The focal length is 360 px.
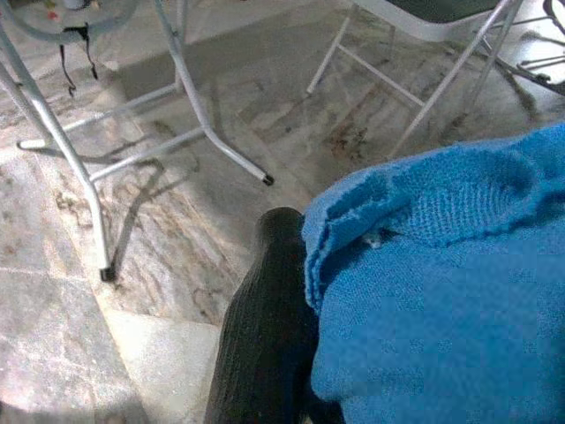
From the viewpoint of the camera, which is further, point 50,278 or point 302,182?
point 302,182

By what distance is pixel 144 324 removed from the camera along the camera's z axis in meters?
0.791

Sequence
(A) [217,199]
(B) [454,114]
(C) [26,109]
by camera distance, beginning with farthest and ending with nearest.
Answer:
(B) [454,114] → (A) [217,199] → (C) [26,109]

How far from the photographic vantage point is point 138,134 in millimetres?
1090

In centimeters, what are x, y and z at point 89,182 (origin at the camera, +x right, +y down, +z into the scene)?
(-45.5, -6.6, 82.8)

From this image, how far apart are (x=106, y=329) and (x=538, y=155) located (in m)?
0.885

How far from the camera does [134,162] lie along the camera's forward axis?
993 mm

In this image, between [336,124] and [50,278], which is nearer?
[50,278]

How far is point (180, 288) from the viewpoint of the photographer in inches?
32.96

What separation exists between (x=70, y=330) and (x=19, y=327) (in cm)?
10.4

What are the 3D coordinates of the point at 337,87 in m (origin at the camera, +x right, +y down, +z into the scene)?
(0.179, -0.433, 1.266)

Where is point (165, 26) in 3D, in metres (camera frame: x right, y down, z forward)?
(-0.273, -0.417, 0.808)

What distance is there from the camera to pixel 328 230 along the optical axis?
0.062 meters

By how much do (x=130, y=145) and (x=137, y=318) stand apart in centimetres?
52.6

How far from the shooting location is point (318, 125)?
1.148 m

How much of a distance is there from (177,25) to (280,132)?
42.4cm

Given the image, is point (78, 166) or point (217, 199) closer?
point (78, 166)

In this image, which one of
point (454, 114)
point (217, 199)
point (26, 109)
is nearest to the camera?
point (26, 109)

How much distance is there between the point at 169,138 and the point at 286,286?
111.4 cm

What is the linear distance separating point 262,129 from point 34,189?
655mm

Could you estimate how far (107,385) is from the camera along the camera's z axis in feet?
2.371

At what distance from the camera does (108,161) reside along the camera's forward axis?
1024mm

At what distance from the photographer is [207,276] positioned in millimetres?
854
